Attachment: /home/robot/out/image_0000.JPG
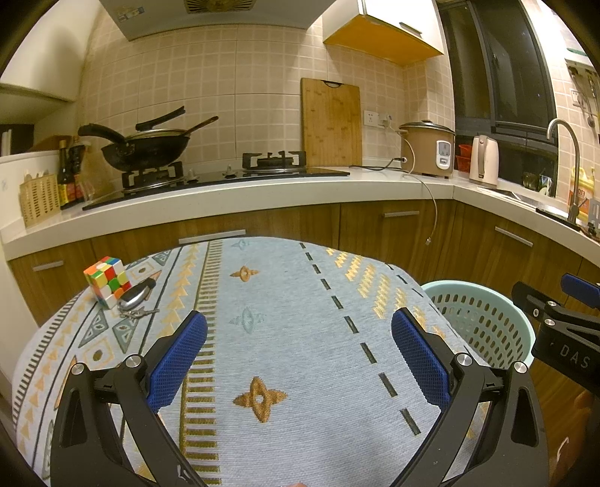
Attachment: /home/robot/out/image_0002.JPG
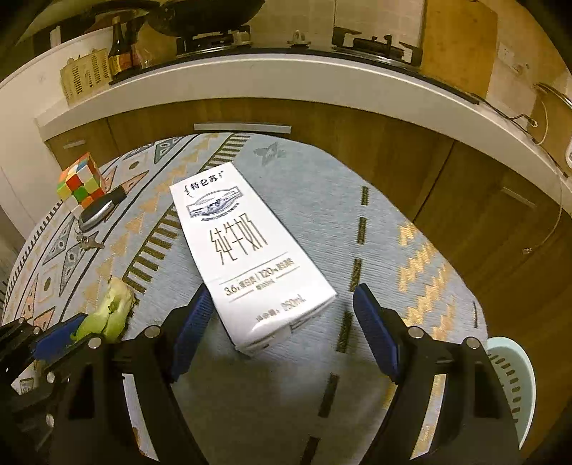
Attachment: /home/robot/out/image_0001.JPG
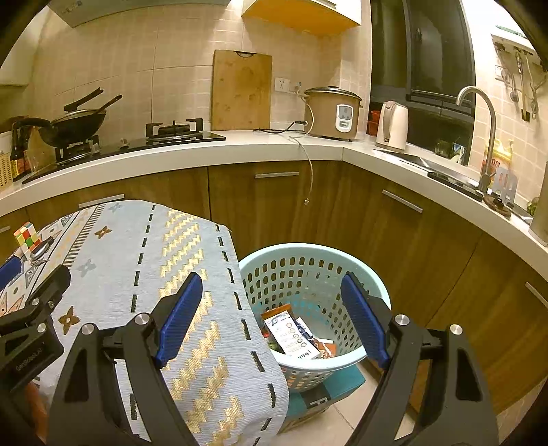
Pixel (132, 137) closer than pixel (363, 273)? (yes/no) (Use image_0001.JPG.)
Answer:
no
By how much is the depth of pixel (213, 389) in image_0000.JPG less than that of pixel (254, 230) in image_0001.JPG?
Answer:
0.513 m
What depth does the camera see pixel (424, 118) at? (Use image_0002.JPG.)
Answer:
0.201 m
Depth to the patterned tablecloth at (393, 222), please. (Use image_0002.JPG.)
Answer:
0.173 m
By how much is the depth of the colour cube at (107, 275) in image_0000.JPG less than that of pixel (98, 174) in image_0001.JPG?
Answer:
0.126 m
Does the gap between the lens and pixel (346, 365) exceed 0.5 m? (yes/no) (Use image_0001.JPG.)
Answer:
no
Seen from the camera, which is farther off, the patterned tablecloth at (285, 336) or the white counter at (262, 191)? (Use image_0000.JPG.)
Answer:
the white counter
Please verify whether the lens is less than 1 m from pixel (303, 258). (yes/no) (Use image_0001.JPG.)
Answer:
yes
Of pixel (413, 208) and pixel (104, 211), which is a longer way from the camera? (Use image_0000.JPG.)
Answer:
pixel (413, 208)
